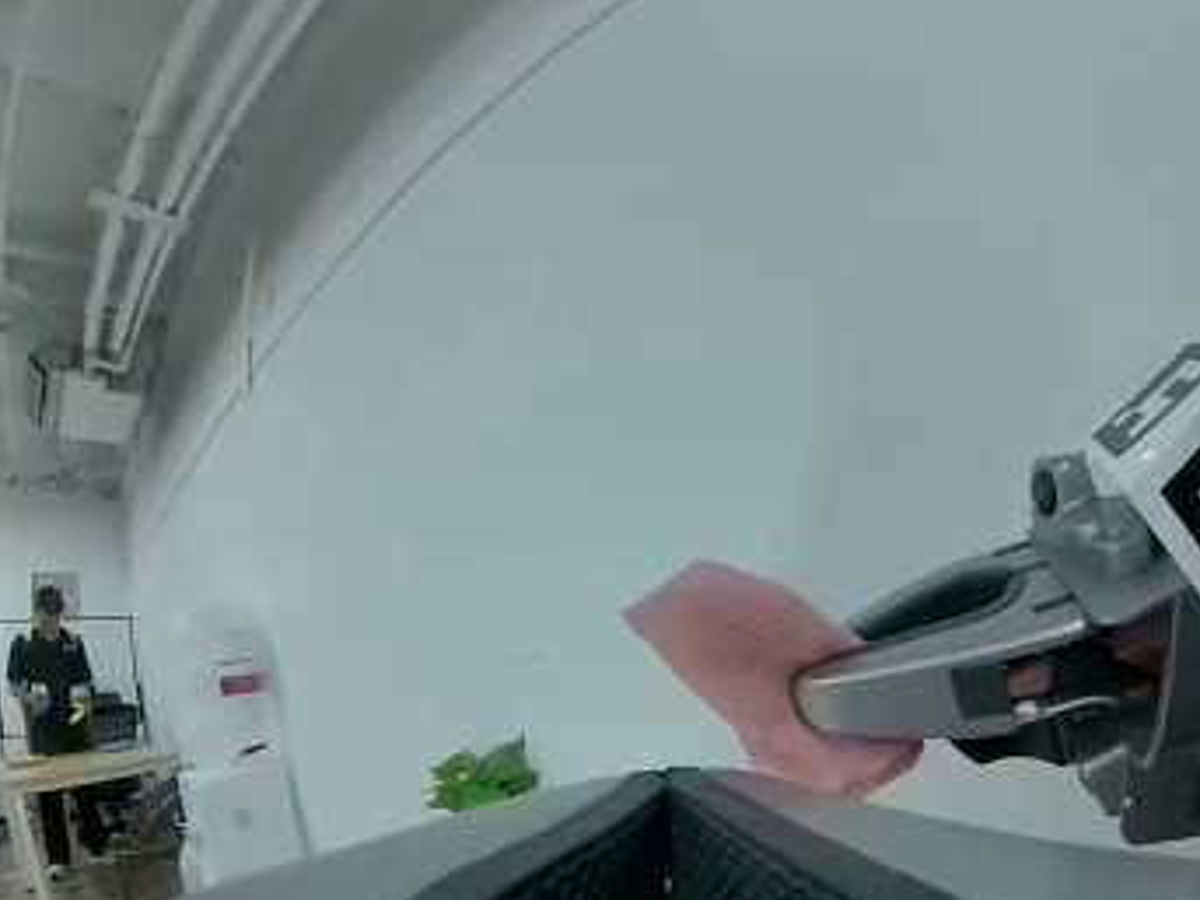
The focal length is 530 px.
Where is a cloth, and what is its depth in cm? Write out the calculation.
Pixel: (725, 632)
Edges: (728, 723), (843, 625)
Size in pixels = sqrt((843 - 728)^2 + (723 - 625)^2) = 151 px
True size: about 5.9 cm
Distance from the camera = focal length * true size / size in pixels = 530 * 5.9 / 151 = 20.7 cm
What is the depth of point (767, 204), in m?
0.619
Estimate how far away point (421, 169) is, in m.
1.065
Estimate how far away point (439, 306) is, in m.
0.979
